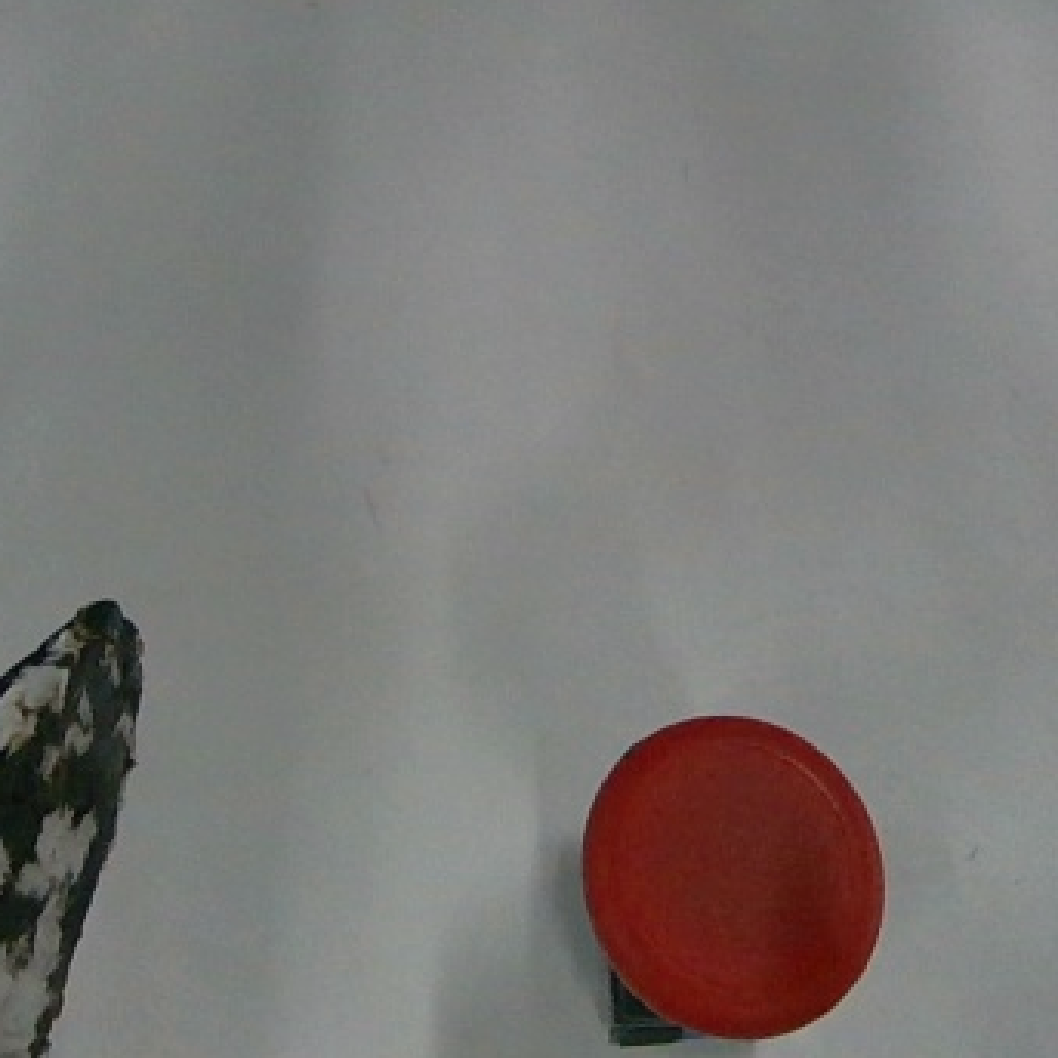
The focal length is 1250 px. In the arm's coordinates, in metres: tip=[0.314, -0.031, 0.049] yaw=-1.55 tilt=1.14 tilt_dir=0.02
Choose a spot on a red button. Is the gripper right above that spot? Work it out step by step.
Red button: at (732, 874)
Going straight down, the gripper lands at: (638, 849)
Offset right in the picture ≈ 0.012 m
Offset up in the picture ≈ -0.003 m
Picture right, in the arm's axes = (cos(yaw), sin(yaw)) = (cos(-1.55), sin(-1.55)) = (0.021, -1.000)
Picture up, in the arm's axes = (-sin(yaw), cos(yaw)) = (1.000, 0.021)
Move = offset right × picture right + offset up × picture up = 0.012 × (0.021, -1.000) + (-0.003) × (1.000, 0.021) = (-0.003, -0.012) m
Goal = tip + move = (0.314, -0.031) + (-0.003, -0.012) = (0.311, -0.043) m
Length of the move = √((-0.003)² + (-0.012)²) = 0.012 m
Lined up (within 0.02 m)? 0.012 < 0.02, so yes
